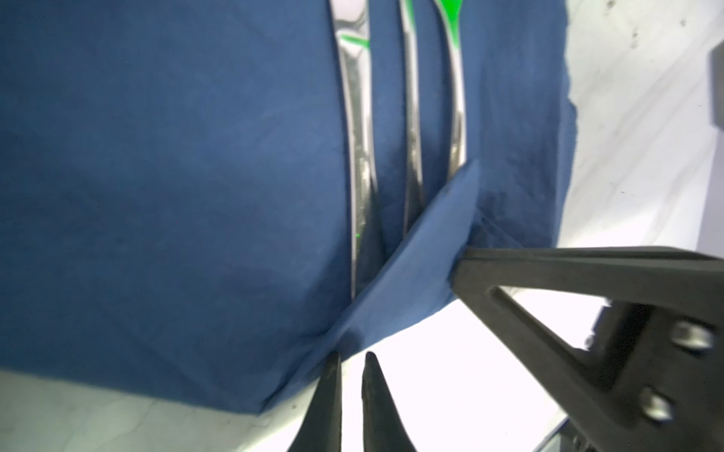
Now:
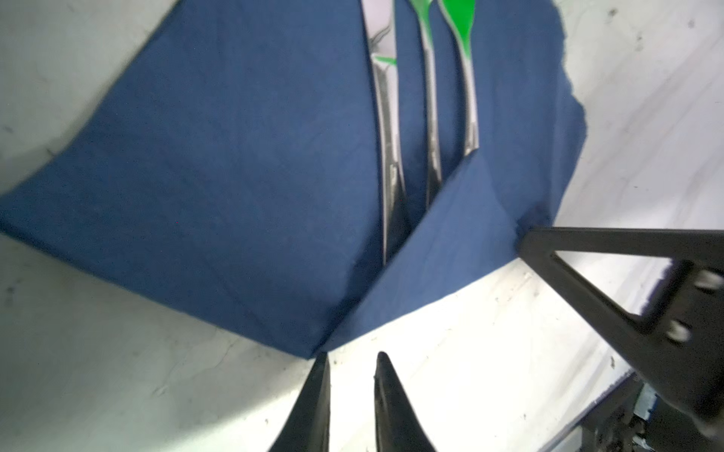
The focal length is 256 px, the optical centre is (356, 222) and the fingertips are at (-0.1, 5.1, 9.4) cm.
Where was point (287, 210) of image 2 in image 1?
[223, 231]
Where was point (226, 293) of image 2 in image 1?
[131, 347]
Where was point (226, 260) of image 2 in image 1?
[131, 301]
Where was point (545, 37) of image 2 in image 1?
[546, 22]
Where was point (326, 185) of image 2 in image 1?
[276, 197]
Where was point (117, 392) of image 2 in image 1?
out of view
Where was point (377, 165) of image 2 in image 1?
[344, 172]
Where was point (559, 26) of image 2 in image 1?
[562, 11]
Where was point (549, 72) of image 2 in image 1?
[551, 63]
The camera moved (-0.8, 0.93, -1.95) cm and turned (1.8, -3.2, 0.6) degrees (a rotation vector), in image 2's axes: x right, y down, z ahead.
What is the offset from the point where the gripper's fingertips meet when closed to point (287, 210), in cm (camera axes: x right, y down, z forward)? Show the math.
In image 1: (223, 231)
Lens distortion: small
Without the rotation = (223, 231) rotated by (-1.8, 3.2, -0.6) degrees = (241, 240)
Shift in x = 241 - 287 = -46 px
Pixels from centre = 241 - 356 = -115 px
Depth = (focal length × move right - pixels from centre × move ahead) / shift = (256 × (-0.8) - (-115) × (-1.95)) / (-46) = (-204.8 - 224.25) / (-46) = -429.05 / (-46) = 9.3 cm
Right of the camera = (x - centre x) × depth / focal length = (287 - 356) × 9.3 / 256 = -2.5 cm
Down from the camera = (y - centre y) × depth / focal length = (210 - 222) × 9.3 / 256 = -0.4 cm
From the fingertips = (right, down, depth) - fingertips = (-2.5, -0.4, 9.3) - (-0.1, 5.1, 9.4) = (-2.4, -5.5, -0.1) cm
Between the fingers? no
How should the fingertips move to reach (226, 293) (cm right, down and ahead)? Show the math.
In image 1: (131, 347)
Lens distortion: small
Without the rotation = (131, 347) rotated by (-1.8, 3.2, -0.6) degrees = (153, 353)
Shift in x = 153 - 226 = -73 px
Pixels from centre = 153 - 356 = -203 px
Depth = (focal length × move right - pixels from centre × move ahead) / shift = (256 × (-0.8) - (-203) × (-1.95)) / (-73) = (-204.8 - 395.85) / (-73) = -600.65 / (-73) = 8.2 cm
Right of the camera ≈ -4.2 cm
Down from the camera ≈ 2.1 cm
From the fingertips = (right, down, depth) - fingertips = (-4.2, 2.1, 8.2) - (-0.1, 5.1, 9.4) = (-4.1, -3.0, -1.2) cm
Between the fingers? no
